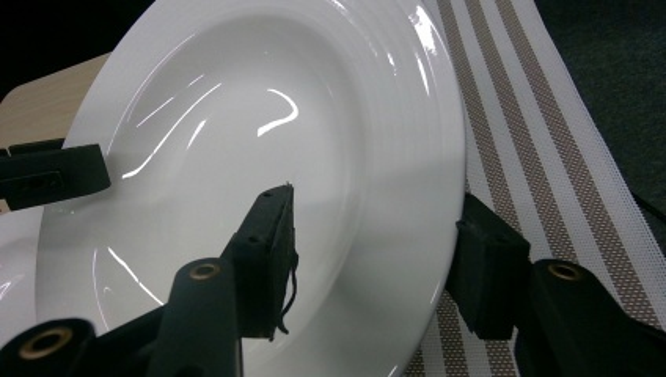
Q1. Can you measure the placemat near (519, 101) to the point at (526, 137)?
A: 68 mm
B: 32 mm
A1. B

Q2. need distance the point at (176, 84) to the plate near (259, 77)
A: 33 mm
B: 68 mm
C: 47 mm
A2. C

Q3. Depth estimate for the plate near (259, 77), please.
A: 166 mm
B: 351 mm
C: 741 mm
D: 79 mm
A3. A

